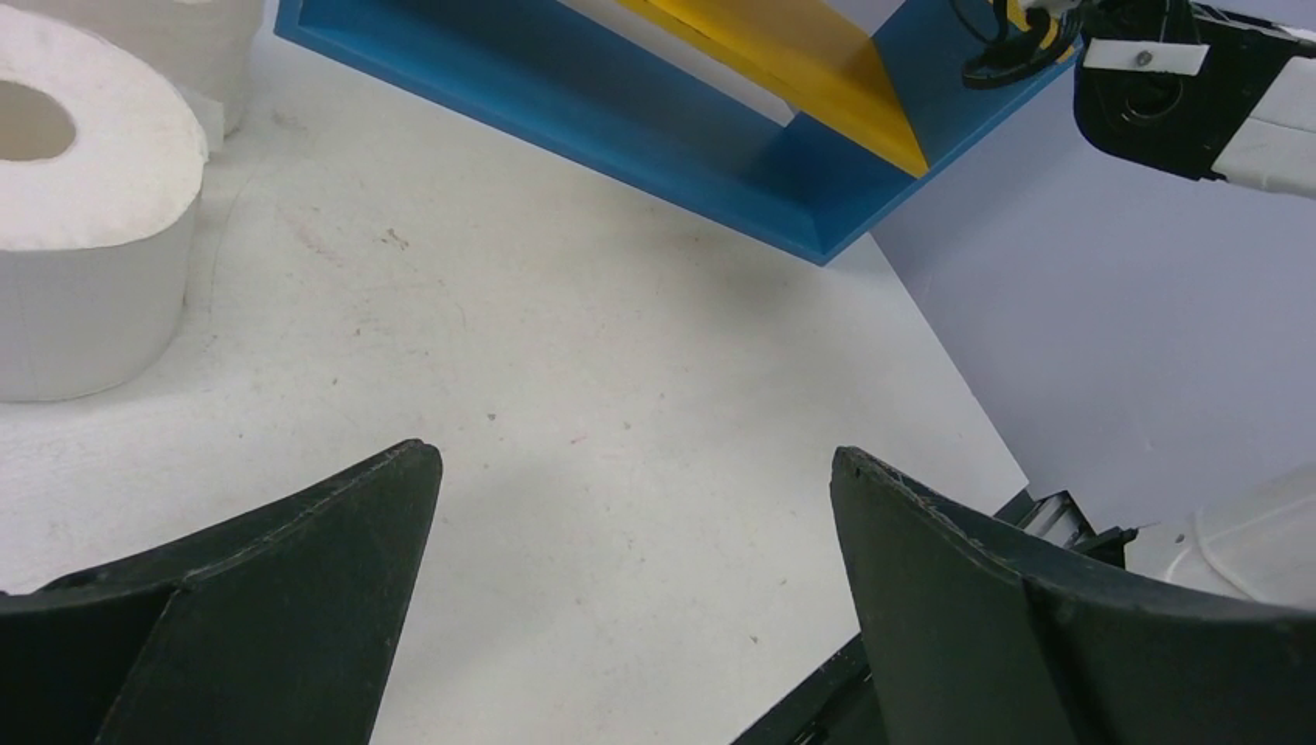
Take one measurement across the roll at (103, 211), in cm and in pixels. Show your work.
Real size ~ 13.7 cm
Edge pixels: (103, 41), (103, 388)
Apparent size = 388 - 41 = 347 px
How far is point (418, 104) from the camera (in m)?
0.478
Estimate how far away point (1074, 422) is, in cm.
72.8
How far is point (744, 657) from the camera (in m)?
0.409
